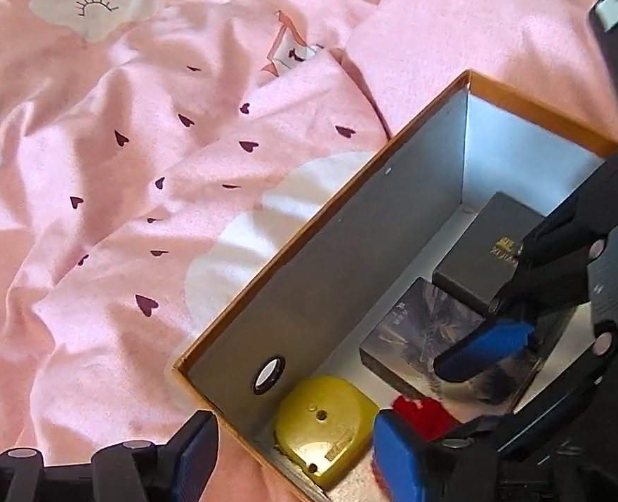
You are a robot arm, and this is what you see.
Point (355, 2) and point (588, 408): which one is nearer to the camera? point (588, 408)
Straight-line distance, point (515, 146) to point (588, 408) (centimeters)? Spell it out. nineteen centimetres
Which is nearer in depth, point (165, 38) or point (457, 399)? point (457, 399)
Looking at this photo, what's the depth of point (30, 498) (centimeters)? Spell it out. seven centimetres
How far away from the viewer does point (515, 146) sit (centimeters)? Spell it out. twenty-nine centimetres
